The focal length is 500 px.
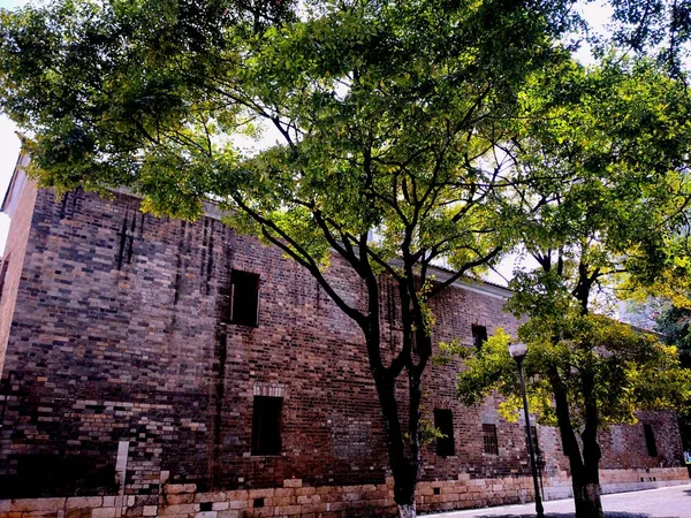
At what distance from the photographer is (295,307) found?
42.0 ft

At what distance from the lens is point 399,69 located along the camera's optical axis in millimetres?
6355

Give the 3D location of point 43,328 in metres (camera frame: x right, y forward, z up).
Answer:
(-5.60, 9.27, -1.29)

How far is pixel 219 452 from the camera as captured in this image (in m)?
10.4

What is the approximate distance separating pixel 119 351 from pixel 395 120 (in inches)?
280

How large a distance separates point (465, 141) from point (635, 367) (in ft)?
21.5

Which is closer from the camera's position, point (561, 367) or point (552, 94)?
point (552, 94)

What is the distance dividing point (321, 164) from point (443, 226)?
3.34 meters

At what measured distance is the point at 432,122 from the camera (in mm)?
7086

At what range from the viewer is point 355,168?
7.52 meters

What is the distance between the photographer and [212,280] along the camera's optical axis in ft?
38.0

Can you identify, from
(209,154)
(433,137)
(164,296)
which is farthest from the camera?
(164,296)

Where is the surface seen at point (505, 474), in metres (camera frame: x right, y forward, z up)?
(5.07, 15.90, -6.86)

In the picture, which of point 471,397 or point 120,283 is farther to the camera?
point 471,397

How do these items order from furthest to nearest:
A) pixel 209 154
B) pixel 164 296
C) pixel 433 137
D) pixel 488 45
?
pixel 164 296, pixel 209 154, pixel 433 137, pixel 488 45

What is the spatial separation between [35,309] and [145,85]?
196 inches

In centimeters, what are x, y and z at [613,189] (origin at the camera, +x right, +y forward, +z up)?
(449, 839, 117)

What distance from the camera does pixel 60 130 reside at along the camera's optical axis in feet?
22.3

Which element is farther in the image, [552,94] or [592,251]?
[592,251]

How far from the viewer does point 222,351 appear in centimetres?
1123

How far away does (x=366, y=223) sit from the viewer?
26.7 feet

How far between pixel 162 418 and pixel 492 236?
7360 mm

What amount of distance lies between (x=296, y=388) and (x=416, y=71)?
8255mm
